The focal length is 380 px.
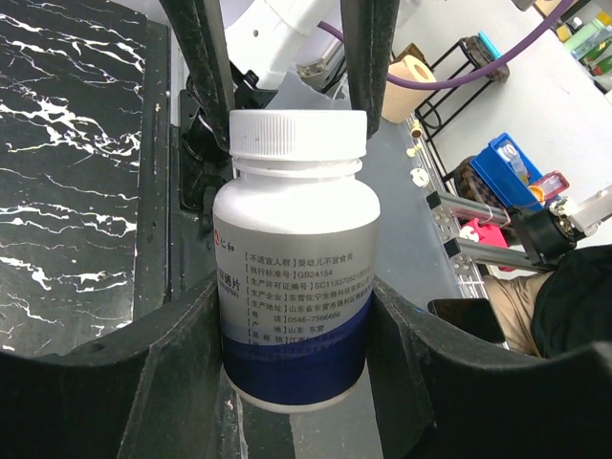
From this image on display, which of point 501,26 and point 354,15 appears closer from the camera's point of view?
point 354,15

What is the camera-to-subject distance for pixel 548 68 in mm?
2031

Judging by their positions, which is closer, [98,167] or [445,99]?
[98,167]

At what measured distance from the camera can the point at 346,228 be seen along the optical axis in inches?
3.78

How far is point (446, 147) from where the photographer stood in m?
2.573

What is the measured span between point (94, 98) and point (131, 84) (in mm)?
58

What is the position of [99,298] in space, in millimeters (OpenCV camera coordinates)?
(-184, 61, 344)

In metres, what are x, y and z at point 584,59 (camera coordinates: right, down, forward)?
(1.632, -0.986, 2.114)

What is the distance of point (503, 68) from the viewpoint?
7.007ft

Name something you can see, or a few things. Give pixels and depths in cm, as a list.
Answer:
- cap (298, 129): 9.0 cm

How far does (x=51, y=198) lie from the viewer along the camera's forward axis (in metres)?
0.364

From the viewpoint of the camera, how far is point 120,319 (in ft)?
1.130

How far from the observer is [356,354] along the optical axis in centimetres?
11.6

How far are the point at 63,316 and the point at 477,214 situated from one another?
30.17 inches

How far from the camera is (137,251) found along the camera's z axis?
387mm

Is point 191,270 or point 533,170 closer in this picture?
point 191,270

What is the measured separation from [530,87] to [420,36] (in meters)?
0.990

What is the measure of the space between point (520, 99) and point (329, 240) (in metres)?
2.524
